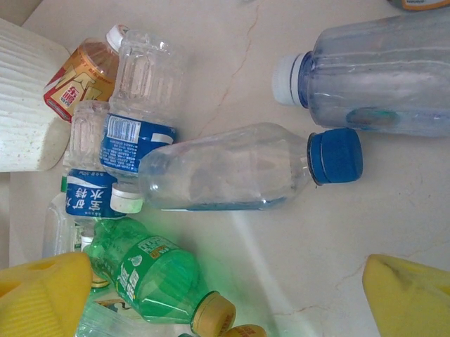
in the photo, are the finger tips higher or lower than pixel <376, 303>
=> higher
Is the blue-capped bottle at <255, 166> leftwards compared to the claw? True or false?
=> false
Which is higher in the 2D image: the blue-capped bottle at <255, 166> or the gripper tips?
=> the blue-capped bottle at <255, 166>
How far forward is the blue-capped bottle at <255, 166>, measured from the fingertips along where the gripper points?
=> 7.8 centimetres
